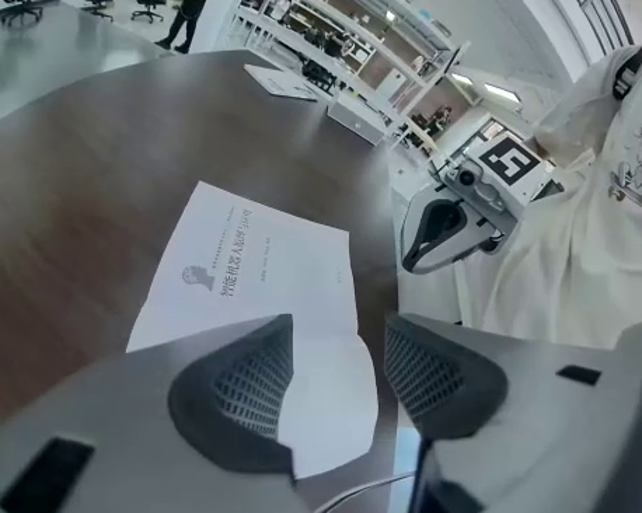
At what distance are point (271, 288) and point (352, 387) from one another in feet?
0.557

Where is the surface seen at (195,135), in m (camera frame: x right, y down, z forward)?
(-0.240, -0.215, 0.323)

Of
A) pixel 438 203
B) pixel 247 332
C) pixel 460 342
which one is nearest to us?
pixel 460 342

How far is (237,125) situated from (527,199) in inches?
20.72

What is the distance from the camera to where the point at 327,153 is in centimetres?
54.1

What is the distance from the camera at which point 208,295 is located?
0.234 m

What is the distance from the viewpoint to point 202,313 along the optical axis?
0.728 ft

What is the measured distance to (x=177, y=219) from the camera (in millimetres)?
252

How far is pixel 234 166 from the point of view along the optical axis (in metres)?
0.346

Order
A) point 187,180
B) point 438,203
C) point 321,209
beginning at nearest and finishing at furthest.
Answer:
1. point 438,203
2. point 187,180
3. point 321,209

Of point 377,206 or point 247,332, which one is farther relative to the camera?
point 377,206

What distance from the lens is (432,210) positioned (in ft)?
0.713

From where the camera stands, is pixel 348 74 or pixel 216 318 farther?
pixel 348 74

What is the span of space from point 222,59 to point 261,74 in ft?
0.515

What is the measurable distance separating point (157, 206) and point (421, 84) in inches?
85.90

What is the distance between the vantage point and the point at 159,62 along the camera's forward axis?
341 millimetres

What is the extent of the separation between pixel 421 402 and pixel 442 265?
0.146 metres

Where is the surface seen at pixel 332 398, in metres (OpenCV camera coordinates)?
(0.012, 0.175, 0.245)

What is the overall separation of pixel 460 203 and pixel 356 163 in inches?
18.42

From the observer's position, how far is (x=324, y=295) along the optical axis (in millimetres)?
322

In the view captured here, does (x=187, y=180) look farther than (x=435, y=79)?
No

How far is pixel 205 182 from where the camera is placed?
298 mm

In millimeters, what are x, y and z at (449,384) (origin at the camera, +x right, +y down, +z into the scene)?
(49, 53, 72)
